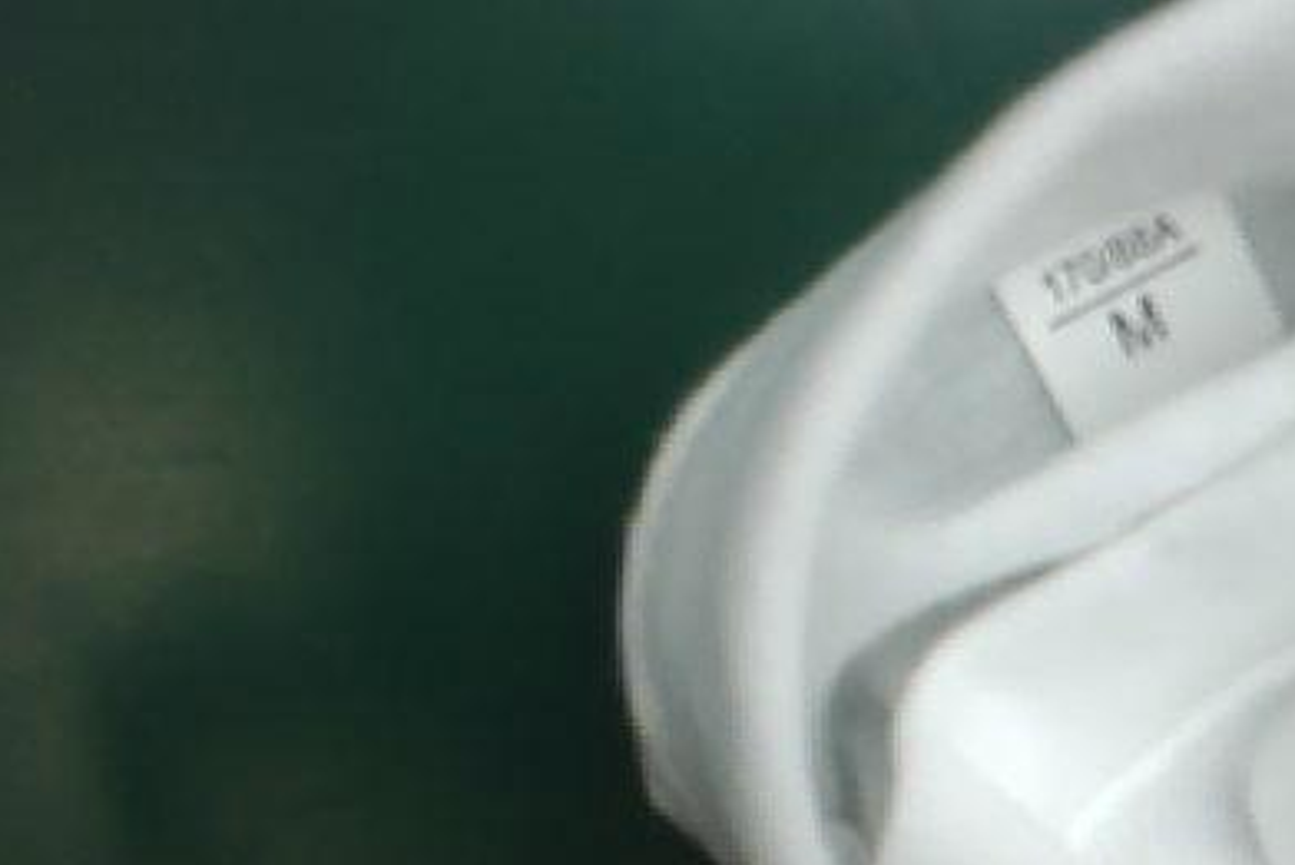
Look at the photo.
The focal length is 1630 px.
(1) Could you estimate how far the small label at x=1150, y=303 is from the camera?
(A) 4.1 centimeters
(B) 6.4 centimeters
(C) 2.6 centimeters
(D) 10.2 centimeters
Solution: D
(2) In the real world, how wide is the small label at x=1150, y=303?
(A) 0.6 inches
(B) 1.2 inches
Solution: A
